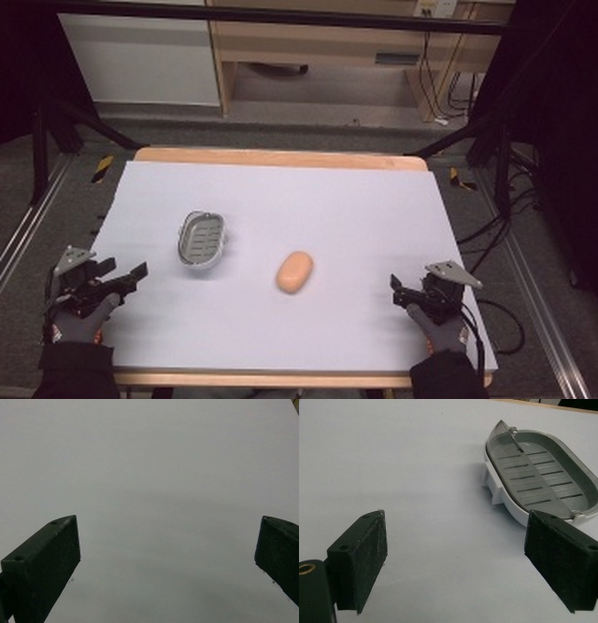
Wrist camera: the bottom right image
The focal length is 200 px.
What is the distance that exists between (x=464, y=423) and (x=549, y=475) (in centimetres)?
16.7

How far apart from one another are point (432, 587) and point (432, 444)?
18.2cm

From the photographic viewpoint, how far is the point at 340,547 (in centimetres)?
6.4

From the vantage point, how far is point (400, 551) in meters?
0.157

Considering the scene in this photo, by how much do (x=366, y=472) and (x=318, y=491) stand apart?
48mm

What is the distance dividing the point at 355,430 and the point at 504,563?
0.744 ft

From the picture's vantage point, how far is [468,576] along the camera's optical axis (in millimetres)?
159

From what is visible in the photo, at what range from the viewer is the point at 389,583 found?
5.52 inches

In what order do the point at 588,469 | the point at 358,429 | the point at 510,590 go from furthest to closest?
the point at 358,429 > the point at 588,469 > the point at 510,590

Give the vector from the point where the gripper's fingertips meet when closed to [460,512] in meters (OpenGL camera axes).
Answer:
(0.009, 0.006, -0.085)

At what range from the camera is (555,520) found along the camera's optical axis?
89mm

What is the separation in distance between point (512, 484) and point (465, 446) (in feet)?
0.374

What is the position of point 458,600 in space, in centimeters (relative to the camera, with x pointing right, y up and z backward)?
(0.7, -6.4, -14.5)

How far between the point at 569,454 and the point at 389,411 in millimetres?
237

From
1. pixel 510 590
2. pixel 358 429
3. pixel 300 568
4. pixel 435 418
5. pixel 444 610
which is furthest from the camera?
pixel 435 418

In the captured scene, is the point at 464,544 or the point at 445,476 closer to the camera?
the point at 464,544

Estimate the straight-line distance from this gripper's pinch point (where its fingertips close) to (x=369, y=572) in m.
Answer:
0.052

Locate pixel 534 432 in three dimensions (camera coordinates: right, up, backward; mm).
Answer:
(97, 90, -236)

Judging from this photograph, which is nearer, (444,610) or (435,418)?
(444,610)

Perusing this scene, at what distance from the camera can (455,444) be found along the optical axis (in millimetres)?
274

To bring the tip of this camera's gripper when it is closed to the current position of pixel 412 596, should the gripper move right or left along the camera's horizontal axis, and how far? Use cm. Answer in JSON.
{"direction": "left", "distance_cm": 2.7}

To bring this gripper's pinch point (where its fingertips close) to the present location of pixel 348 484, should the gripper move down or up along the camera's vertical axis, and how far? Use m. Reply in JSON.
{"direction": "up", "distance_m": 0.033}

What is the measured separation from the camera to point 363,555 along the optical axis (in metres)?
0.071

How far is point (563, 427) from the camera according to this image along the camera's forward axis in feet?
1.315

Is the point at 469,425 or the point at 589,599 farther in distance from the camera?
the point at 469,425

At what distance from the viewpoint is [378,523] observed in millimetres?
85

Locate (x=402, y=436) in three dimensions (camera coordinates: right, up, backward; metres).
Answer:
(-0.059, 0.095, -0.255)
